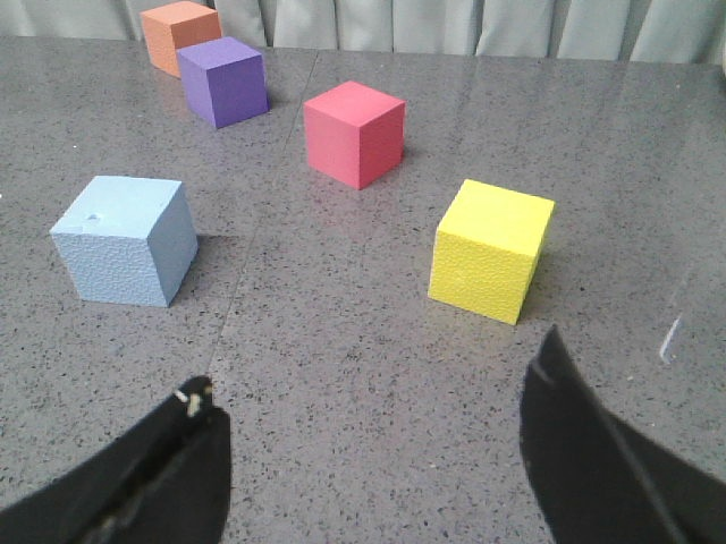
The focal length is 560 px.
Input: If the yellow foam cube near (x=492, y=227) were nudged slightly to the left from the camera's view, would the yellow foam cube near (x=492, y=227) and the pink cube near (x=354, y=121) end up further apart or closer together?
Output: closer together
Input: Suppose a hand presses on the camera-view right side of the yellow foam cube near (x=492, y=227) and shoves it sideways; will the yellow foam cube near (x=492, y=227) go away from the gripper or toward the gripper?
Output: toward the gripper
